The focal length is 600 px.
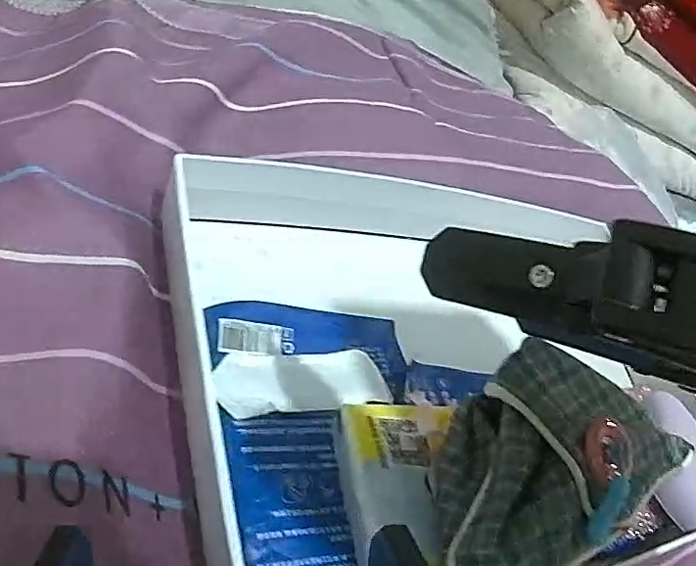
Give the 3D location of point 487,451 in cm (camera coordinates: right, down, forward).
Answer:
(4.7, 5.4, 19.0)

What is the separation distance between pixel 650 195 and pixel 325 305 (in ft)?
1.29

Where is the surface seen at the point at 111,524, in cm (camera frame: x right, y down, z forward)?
(-6.1, 6.3, 14.0)

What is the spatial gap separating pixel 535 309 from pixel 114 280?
0.14 m

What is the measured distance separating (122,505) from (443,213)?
221 mm

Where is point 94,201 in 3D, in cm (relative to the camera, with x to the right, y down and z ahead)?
(-9.4, -3.3, 21.3)

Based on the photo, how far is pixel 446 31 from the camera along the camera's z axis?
0.67 m

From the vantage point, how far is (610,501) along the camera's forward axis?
0.17m

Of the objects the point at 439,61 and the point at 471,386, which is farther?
the point at 439,61

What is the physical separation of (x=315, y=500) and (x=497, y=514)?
0.07 meters

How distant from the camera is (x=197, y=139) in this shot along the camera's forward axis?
27.9 centimetres

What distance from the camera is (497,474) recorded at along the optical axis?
0.564 feet

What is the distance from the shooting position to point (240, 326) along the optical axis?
22.4cm

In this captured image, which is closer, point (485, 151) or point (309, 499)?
point (309, 499)

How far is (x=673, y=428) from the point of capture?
250mm

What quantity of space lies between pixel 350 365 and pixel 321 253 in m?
0.07

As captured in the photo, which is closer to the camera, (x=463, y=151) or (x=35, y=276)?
(x=35, y=276)

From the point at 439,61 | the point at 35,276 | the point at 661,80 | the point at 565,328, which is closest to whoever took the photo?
the point at 565,328

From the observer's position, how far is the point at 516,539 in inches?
6.22

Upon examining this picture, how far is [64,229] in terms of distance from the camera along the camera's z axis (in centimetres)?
19.7

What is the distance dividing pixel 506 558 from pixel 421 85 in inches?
13.41

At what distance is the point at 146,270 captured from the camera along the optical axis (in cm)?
21.1

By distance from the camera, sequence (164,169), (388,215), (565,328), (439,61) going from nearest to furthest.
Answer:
(565,328) < (164,169) < (388,215) < (439,61)
